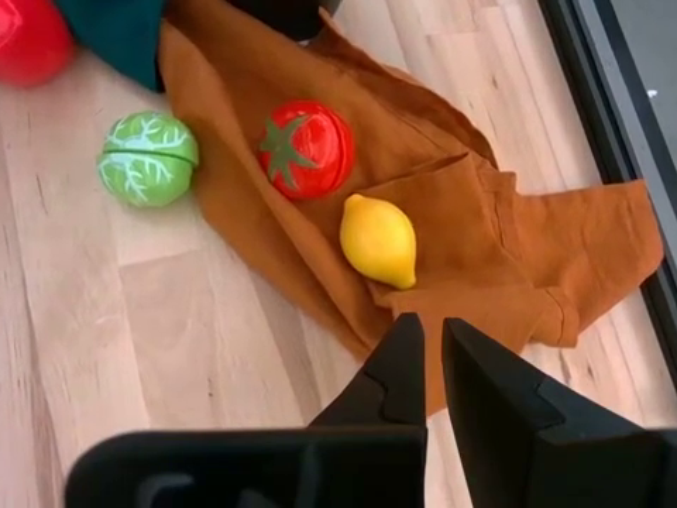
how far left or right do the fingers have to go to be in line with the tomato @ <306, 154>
Left by 2.0 inches
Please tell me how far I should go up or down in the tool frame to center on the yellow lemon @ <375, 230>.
Down by 0.8 inches
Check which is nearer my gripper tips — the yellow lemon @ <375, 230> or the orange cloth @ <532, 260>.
The yellow lemon
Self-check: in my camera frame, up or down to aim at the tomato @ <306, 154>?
Up
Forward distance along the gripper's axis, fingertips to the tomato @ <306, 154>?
6.0 inches
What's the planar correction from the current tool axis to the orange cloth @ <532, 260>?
Right by 3.6 inches, down by 2.3 inches
